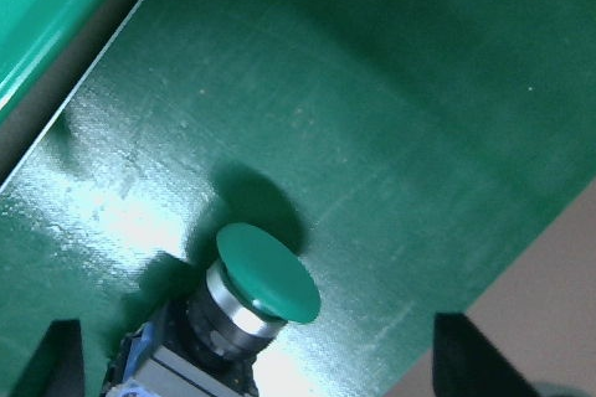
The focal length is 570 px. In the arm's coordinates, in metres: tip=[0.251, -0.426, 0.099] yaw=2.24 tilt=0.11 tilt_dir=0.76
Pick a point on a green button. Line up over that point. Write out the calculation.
Green button: pixel (240, 312)
Spot straight below the gripper: (251, 314)
Error right in the image ≈ -0.004 m
Error up in the image ≈ 0.000 m
Image right, in the arm's axes = (cos(yaw), sin(yaw)) = (cos(2.24), sin(2.24)) = (-0.620, 0.784)
Image up, in the arm's axes = (-sin(yaw), cos(yaw)) = (-0.784, -0.620)
Move = error right * image right + error up * image up = -0.004 * (-0.620, 0.784) + 0.000 * (-0.784, -0.620) = (0.002, -0.003) m
Target = tip + move = (0.251, -0.426) + (0.002, -0.003) = (0.253, -0.429) m
Length of the move = sqrt(0.002^2 + (-0.003)^2) = 0.004 m
Lined up before moving (within 0.02 m)? 0.004 < 0.02, so yes
